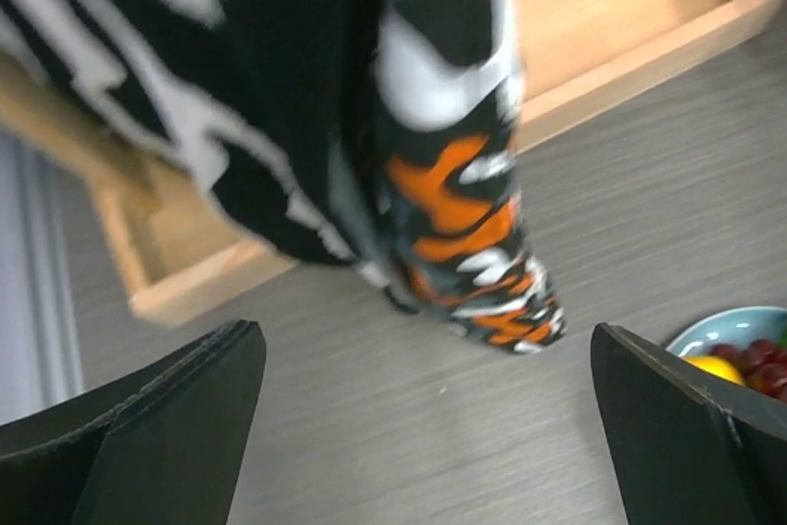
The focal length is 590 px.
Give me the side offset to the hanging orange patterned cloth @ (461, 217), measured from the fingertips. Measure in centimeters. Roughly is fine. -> right 1 cm
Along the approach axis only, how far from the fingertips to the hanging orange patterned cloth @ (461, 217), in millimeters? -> 58 mm
